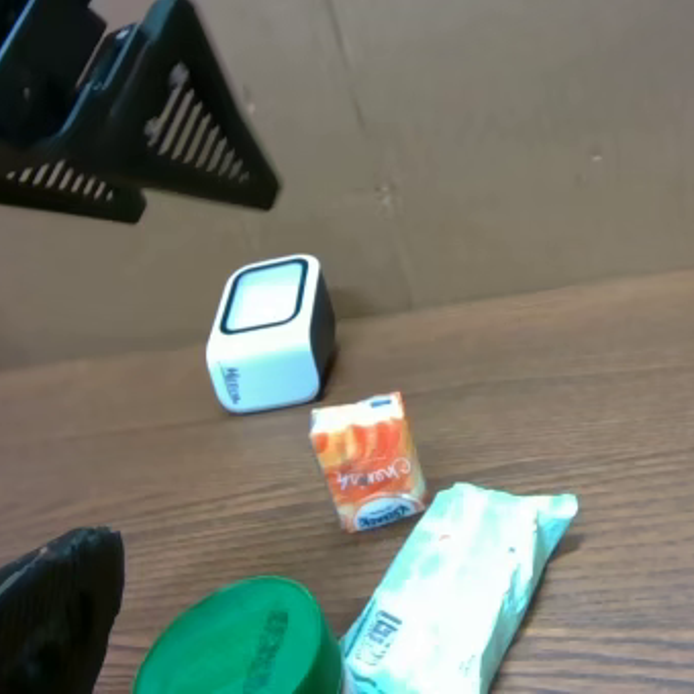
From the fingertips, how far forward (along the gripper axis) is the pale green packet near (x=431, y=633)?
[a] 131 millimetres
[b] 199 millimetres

a

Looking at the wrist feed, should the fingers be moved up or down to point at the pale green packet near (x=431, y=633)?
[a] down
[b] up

a

